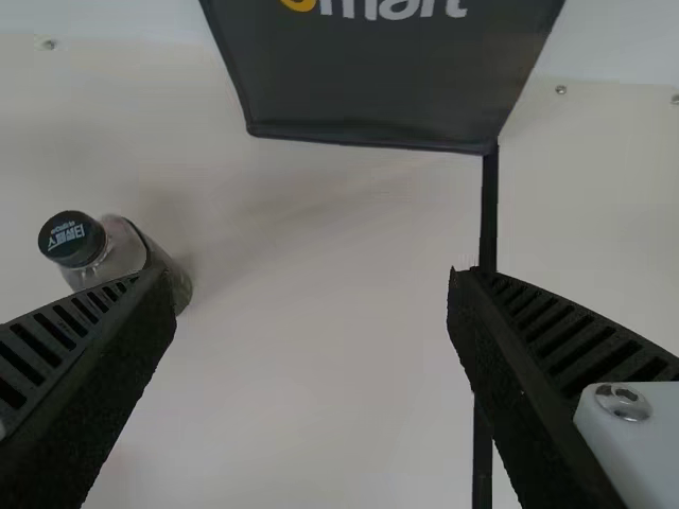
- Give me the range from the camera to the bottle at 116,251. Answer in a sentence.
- Along the camera's viewing axis, the bottle at 116,251 is 314 mm out.
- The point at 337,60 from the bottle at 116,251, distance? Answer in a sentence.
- In the real scene, the point at 337,60 and the bottle at 116,251 are separated by 250 mm, point to point.
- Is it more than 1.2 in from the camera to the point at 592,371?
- Yes.
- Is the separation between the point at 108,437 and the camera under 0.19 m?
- Yes.
